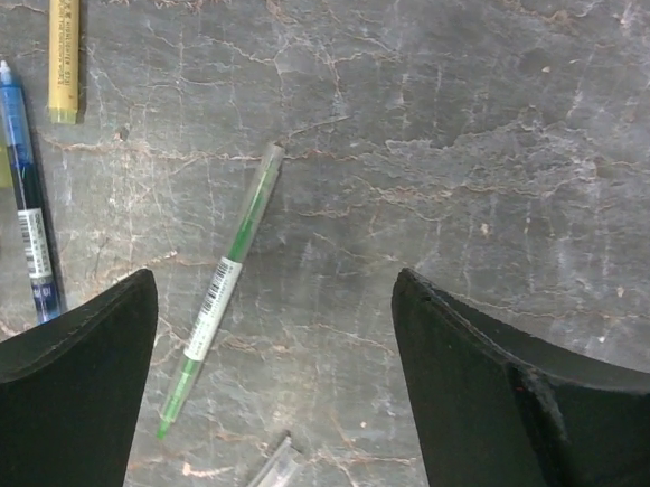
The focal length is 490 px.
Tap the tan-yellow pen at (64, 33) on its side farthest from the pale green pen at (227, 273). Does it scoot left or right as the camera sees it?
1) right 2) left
1) right
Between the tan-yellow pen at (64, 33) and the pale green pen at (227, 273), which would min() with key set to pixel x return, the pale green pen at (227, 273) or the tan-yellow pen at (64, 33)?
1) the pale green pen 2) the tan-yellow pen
2) the tan-yellow pen
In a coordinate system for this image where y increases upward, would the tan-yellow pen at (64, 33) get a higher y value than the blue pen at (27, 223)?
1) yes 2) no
1) yes
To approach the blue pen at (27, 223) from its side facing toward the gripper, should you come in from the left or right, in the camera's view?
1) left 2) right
2) right
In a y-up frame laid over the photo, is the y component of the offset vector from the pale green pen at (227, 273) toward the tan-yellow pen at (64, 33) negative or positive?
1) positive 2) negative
1) positive
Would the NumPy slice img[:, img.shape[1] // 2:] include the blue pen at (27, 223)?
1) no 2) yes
1) no
